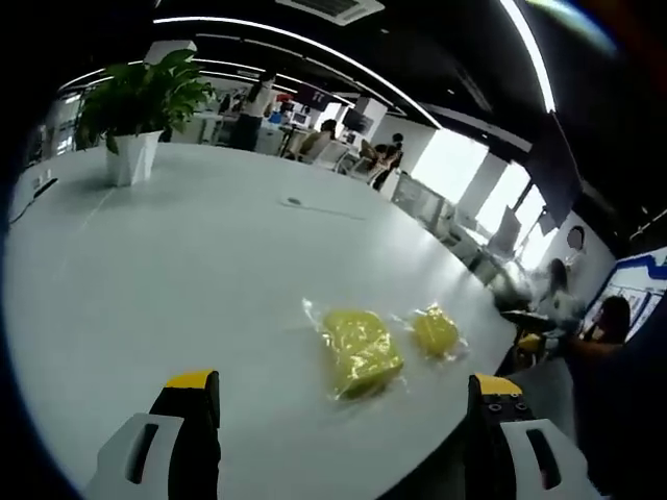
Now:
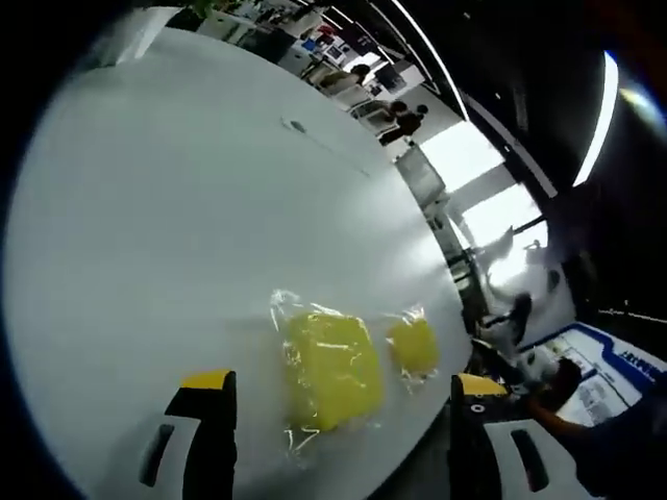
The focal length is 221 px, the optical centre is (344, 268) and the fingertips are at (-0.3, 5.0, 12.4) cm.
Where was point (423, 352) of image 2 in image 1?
[448, 336]
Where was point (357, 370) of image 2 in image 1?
[377, 342]
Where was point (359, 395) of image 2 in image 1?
[382, 358]
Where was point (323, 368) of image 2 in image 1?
[349, 341]
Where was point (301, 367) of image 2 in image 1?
[336, 348]
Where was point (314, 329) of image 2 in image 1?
[337, 318]
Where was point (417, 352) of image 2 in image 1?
[442, 337]
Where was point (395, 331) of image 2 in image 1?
[416, 323]
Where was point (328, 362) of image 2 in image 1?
[351, 337]
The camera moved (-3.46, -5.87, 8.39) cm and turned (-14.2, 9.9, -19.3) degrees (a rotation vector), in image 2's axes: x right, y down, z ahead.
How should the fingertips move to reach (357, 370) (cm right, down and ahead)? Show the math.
Match in image 1: (377, 342)
Lens distortion: small
Without the rotation = (377, 342) rotated by (14.2, -9.9, 19.3) degrees = (322, 285)
Disparity in y = 285 - 370 = -85 px
Pixels from centre = 285 - 268 = 17 px
Depth = (focal length · move down - pixels from centre · move ahead) / disparity = (221 · (-5.87) - 17 · 8.39) / (-85) = (-1297.27 - 142.63) / (-85) = -1439.9 / (-85) = 16.9 cm
Right of the camera ≈ 1.1 cm
Down from the camera ≈ 8.4 cm
Offset = (right, down, depth) - fingertips = (1.1, 8.4, 16.9) - (-0.3, 5.0, 12.4) = (1.4, 3.4, 4.5) cm
Would closing now pinch that exact spot? no
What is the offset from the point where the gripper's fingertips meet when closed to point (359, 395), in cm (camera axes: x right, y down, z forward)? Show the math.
Match in image 1: (382, 358)
Lens distortion: too large to triangulate
Depth ≈ 15.4 cm
Right of the camera ≈ 1.2 cm
Down from the camera ≈ 10.0 cm
Offset = (right, down, depth) - fingertips = (1.2, 10.0, 15.4) - (-0.3, 5.0, 12.4) = (1.5, 5.0, 3.0) cm
Would closing now pinch that exact spot? no
